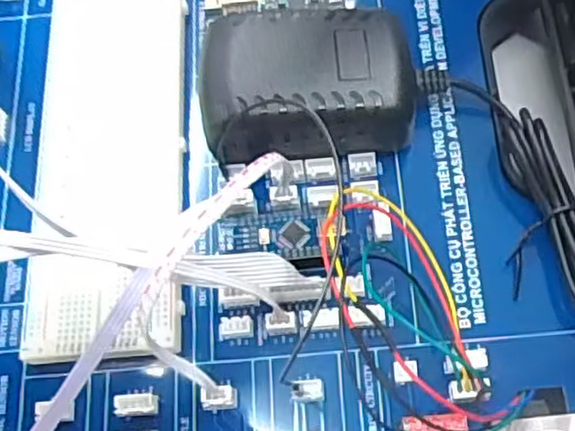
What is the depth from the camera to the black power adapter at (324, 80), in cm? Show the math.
Edge pixels: (198, 86), (417, 86)
Actual span across the view ≈ 8.2 cm
Span in the image = 417 − 198 = 219 px
Focal length ≈ 690 px
Depth = focal length × actual span / span in the image = 690 × 8.2 / 219 = 25.8 cm
